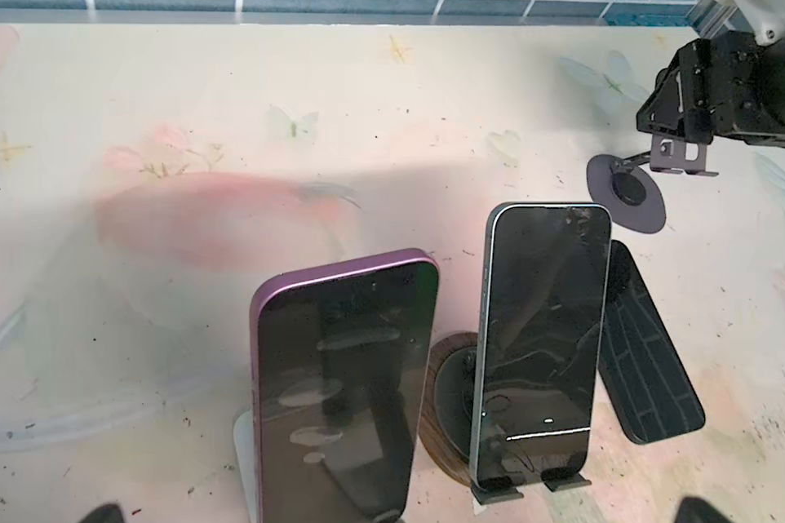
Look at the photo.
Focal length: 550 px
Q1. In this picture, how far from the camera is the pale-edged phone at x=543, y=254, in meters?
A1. 0.277 m

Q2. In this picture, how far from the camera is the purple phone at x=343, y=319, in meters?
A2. 0.192 m

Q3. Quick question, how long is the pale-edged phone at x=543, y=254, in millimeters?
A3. 144 mm

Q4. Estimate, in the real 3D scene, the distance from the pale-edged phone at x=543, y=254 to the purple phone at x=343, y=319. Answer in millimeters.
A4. 126 mm

